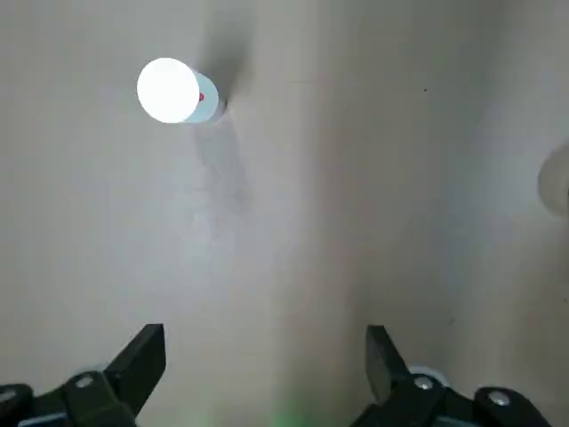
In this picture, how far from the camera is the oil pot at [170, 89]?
Around 32.6 cm.
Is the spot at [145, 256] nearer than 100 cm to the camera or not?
Yes.
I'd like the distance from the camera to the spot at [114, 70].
Around 48.3 cm.
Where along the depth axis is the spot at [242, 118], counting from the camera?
Around 50.6 cm.
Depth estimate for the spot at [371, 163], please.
Around 52.8 cm.
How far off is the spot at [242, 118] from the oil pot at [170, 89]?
Around 18.7 cm.
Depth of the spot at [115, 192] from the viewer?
Around 52.9 cm.
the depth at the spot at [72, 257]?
Around 55.5 cm.
